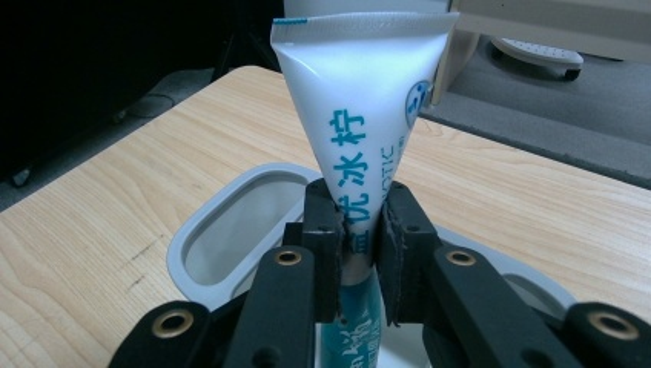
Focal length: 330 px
Q1. the depth at the spot at (33, 299)? Measure in centimetres.
A1. roughly 24 centimeters

Q2. Pick the farther one: the spot at (71, 91) or the spot at (582, 82).
A2. the spot at (582, 82)

Q3. How far is the spot at (361, 213) from me, looking through this camera? Measure in centimetres.
A3. roughly 9 centimeters

Q4. Could you figure out which of the spot at (281, 167) and the spot at (97, 77) is farther away?
A4. the spot at (97, 77)

Q5. What is the distance between the camera and the spot at (255, 57)? Measure in centimetres.
A5. roughly 138 centimeters

Q6. Distance, the spot at (361, 213) to the spot at (33, 299)? Measure in centimetres.
A6. roughly 28 centimeters

